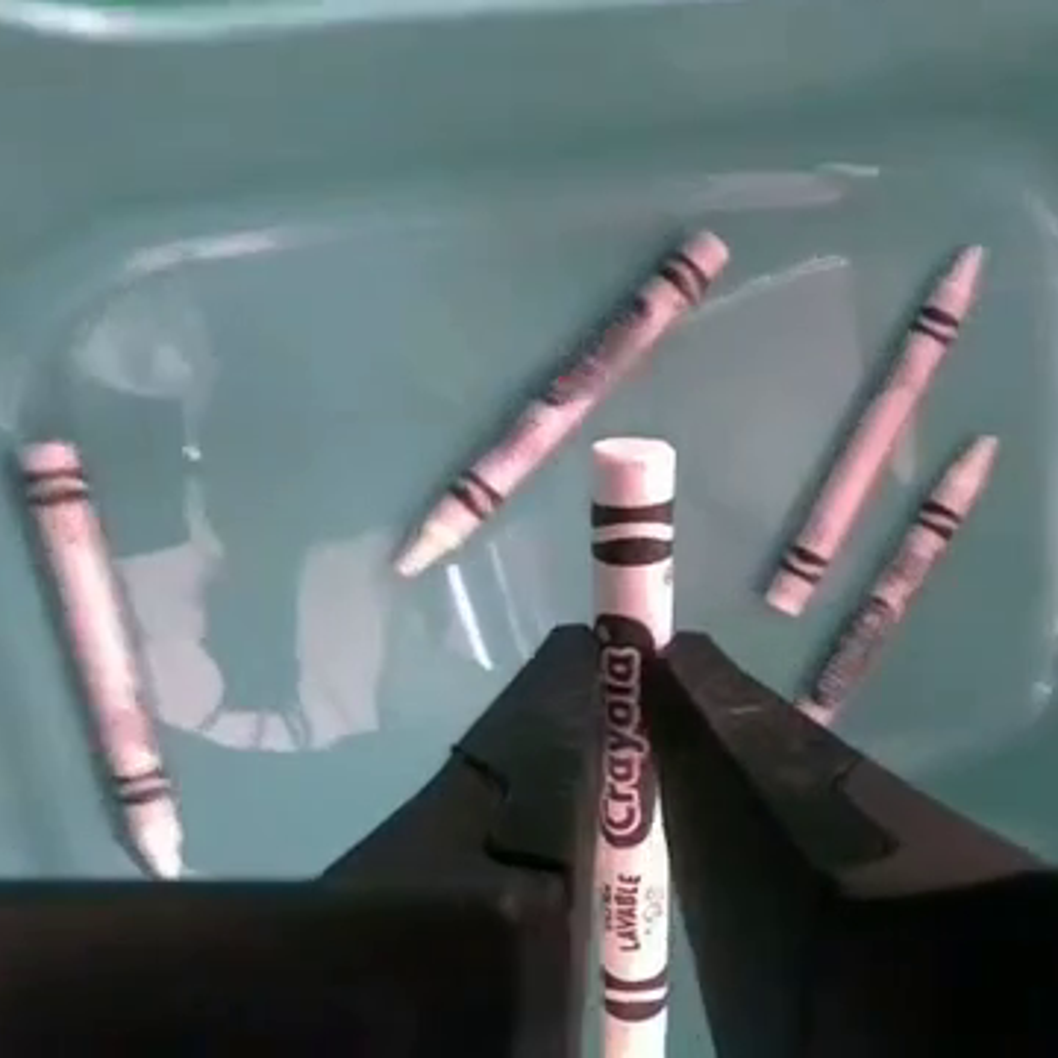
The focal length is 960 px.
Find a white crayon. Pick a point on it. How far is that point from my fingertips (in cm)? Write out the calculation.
Where the fingertips would meet: at (645, 685), depth ≈ 10.9 cm
White crayon: at (621, 348), depth ≈ 19.9 cm
Ahead = object depth - fingertip depth = 19.9 - 10.9 = 9.0 cm
Right of the fingertips ≈ 0.4 cm
Down from the fingertips ≈ -5.5 cm
Straight-line distance = √(ahead² + right² + down²) = √(9.0² + 0.4² + (-5.5)²) = 10.6 cm
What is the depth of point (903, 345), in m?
0.218
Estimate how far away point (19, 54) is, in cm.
10.0
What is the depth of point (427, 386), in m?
0.193
